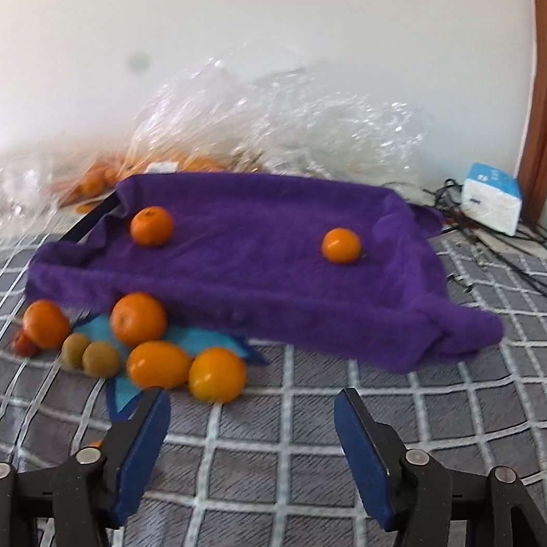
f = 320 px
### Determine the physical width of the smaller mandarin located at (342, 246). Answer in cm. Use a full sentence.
A grasp on the smaller mandarin located at (342, 246) requires a jaw opening of about 3.6 cm.

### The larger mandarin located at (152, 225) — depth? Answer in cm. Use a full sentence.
The depth of the larger mandarin located at (152, 225) is 28.6 cm.

